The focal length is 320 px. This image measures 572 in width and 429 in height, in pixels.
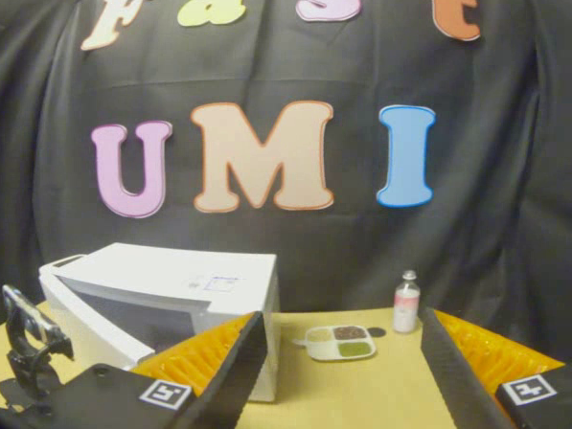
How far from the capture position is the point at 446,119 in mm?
770

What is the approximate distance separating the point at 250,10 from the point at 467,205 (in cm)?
96.0

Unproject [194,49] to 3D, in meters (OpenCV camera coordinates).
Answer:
(-0.303, -0.544, 0.773)

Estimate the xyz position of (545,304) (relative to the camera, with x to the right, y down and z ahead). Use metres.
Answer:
(0.741, 0.335, 0.634)

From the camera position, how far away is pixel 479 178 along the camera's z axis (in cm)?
76.2

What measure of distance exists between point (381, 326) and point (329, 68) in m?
0.842

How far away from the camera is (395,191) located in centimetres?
81.5

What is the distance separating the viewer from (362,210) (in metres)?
0.835

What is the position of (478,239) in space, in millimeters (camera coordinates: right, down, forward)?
(604, 106, 837)

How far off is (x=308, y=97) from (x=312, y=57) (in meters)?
0.140

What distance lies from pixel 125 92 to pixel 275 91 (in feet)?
1.552

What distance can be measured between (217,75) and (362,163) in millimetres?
509

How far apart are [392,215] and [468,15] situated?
0.843 meters

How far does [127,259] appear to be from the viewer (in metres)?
0.630

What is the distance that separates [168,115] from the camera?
80.6cm

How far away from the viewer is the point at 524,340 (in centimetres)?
72.3

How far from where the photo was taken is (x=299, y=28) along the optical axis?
2.499 feet

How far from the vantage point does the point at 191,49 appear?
30.44 inches
